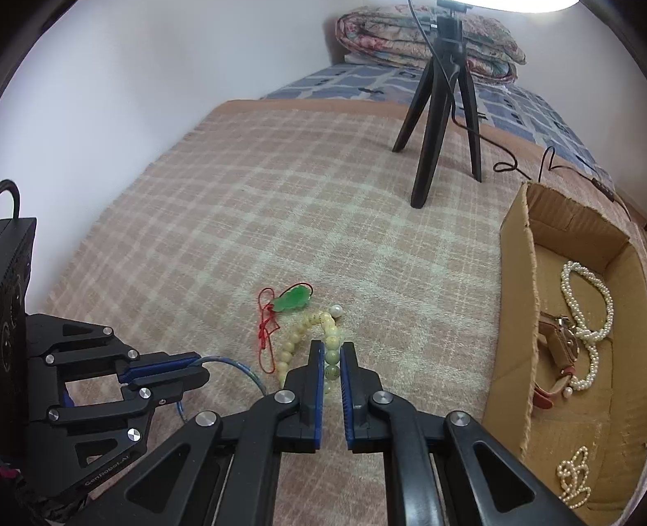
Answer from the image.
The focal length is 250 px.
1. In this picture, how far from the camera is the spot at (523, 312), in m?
Looks like 0.110 metres.
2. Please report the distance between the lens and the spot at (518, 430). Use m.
0.068 metres, roughly.
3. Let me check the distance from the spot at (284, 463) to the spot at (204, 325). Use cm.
About 12.3 centimetres.
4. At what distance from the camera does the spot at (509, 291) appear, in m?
I'd say 0.145 metres.
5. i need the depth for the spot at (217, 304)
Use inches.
Roughly 7.7 inches from the viewpoint.
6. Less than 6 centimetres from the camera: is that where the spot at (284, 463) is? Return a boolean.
false
